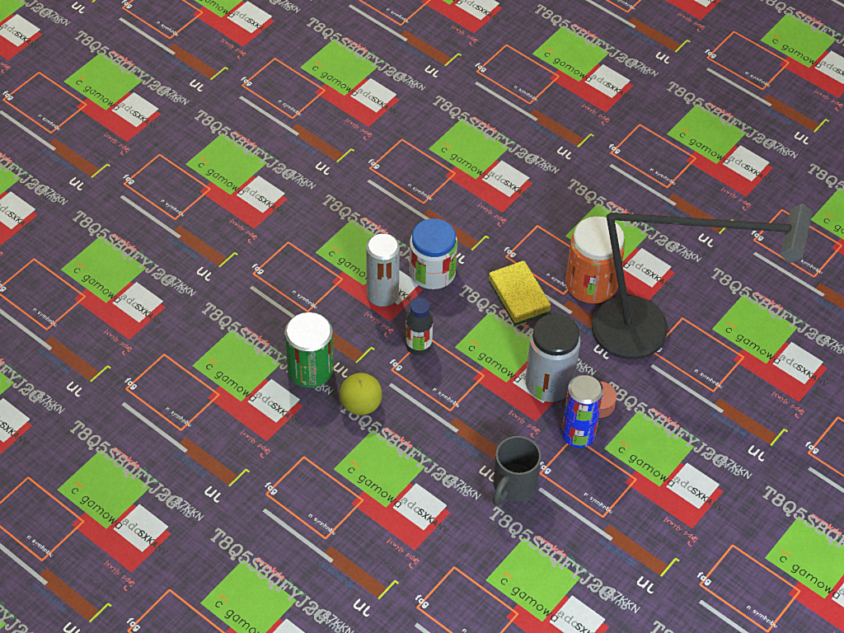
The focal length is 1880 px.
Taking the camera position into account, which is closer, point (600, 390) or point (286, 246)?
point (600, 390)

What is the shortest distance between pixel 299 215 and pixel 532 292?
0.426 m

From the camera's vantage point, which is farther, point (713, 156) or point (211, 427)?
point (713, 156)

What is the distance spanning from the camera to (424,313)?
294.2 centimetres

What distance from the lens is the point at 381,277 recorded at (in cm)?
300.7

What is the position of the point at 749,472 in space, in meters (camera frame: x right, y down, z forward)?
(0.508, 0.242, 2.905)

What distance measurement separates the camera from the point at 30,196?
3197mm

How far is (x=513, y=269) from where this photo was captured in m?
3.096

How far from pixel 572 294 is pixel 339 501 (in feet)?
1.776

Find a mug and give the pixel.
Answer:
[516, 470]

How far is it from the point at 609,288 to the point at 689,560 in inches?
19.23

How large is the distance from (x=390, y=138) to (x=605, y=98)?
39.7 centimetres

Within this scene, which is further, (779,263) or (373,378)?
(779,263)

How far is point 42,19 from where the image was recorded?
344.1 centimetres

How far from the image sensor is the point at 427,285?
10.124 feet

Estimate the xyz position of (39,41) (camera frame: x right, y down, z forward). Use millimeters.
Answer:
(-694, -500, 3408)

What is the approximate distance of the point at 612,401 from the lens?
2943 mm

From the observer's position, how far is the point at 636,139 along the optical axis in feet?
10.823
